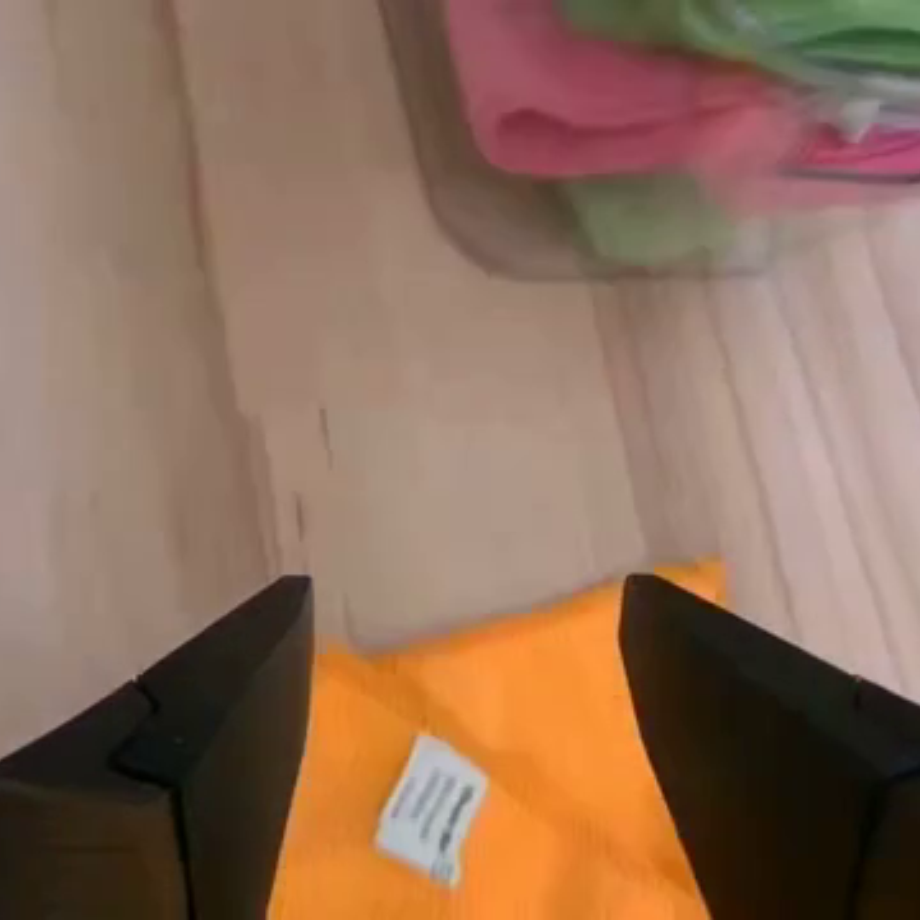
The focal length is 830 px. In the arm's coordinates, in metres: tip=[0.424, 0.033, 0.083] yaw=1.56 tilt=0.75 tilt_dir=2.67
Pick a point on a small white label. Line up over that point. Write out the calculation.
Small white label: pixel (430, 808)
Where the gripper would land: (294, 653)
Gap right in the picture ≈ 0.035 m
Gap up in the picture ≈ -0.036 m
Picture right, in the arm's axes = (cos(yaw), sin(yaw)) = (cos(1.56), sin(1.56)) = (0.011, 1.000)
Picture up, in the arm's axes = (-sin(yaw), cos(yaw)) = (-1.000, 0.011)
Move = gap right × picture right + gap up × picture up = 0.035 × (0.011, 1.000) + (-0.036) × (-1.000, 0.011) = (0.036, 0.035) m
Goal = tip + move = (0.424, 0.033) + (0.036, 0.035) = (0.460, 0.068) m
Length of the move = √(0.036² + 0.035²) = 0.050 m
Already lined up (within 0.02 m)? 0.050 ≥ 0.02, so no
